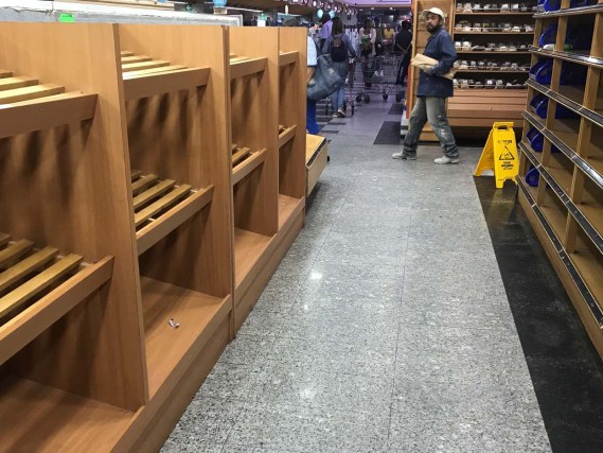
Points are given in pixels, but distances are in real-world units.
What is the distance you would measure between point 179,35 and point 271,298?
1536 millimetres

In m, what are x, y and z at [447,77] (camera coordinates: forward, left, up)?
(6.18, -1.54, 1.56)

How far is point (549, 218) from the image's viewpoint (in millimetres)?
4023

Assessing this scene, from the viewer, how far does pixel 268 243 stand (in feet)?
11.2

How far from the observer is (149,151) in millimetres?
2559

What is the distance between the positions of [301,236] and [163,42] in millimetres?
2174

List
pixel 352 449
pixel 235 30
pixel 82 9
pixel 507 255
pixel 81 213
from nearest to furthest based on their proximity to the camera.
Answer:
pixel 81 213
pixel 352 449
pixel 82 9
pixel 235 30
pixel 507 255

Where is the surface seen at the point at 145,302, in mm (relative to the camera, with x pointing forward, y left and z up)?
(2567, 676, -331)

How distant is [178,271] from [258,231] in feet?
2.84

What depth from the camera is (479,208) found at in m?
5.02

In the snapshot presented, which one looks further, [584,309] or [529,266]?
[529,266]

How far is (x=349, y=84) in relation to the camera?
1338 cm

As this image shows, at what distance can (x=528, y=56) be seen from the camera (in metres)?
7.70

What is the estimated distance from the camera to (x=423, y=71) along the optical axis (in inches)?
246

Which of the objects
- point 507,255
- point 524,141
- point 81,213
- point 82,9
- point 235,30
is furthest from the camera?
point 524,141

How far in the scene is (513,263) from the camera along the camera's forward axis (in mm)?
3818

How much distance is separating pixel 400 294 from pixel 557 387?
3.48 feet

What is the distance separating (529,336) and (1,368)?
232cm

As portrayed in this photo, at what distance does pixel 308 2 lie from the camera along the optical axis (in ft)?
47.7

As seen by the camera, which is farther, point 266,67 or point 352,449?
point 266,67

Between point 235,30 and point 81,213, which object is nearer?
point 81,213

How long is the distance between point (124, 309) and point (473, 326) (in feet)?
6.13

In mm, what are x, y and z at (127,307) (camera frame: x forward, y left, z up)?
(1801, 529, -245)
